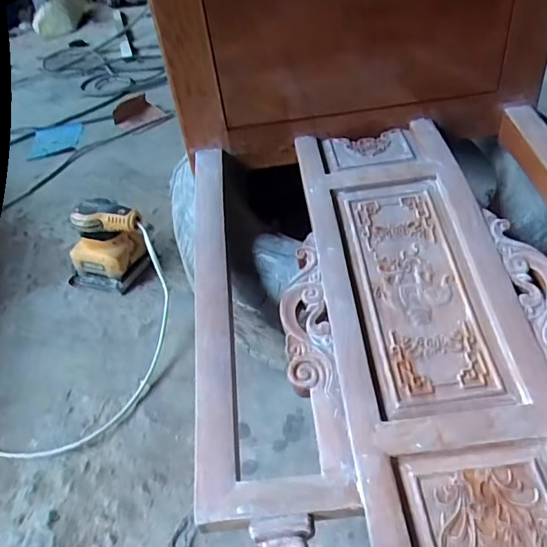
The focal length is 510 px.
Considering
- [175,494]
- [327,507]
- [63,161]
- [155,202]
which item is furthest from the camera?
[63,161]

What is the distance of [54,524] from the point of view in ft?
1.85

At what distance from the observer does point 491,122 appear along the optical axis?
0.65m

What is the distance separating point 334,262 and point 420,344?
113 millimetres

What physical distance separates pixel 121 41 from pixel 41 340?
3.809 feet

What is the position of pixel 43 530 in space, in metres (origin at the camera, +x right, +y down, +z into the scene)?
(-0.252, 0.282, 0.560)

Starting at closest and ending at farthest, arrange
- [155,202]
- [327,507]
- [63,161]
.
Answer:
[327,507] < [155,202] < [63,161]

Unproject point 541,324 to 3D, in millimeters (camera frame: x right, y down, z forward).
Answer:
(236, 45, 448)

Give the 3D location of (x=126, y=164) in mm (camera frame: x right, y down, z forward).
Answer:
(-314, -234, 1090)

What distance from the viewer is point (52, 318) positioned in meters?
0.78

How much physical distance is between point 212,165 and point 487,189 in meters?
0.48

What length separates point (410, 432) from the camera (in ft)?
1.32

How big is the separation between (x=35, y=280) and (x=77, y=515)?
42.3 cm

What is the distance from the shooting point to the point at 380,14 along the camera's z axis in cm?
60.3

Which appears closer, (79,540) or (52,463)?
(79,540)

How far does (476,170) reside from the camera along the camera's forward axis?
2.711ft

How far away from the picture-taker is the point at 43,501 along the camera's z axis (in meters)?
0.58

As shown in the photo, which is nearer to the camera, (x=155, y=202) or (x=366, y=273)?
(x=366, y=273)

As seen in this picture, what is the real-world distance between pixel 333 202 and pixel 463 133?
0.24 m

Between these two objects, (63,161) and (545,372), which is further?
(63,161)

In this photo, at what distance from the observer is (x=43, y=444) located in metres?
0.63

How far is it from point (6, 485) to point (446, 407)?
0.51m

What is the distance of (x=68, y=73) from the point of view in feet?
4.85
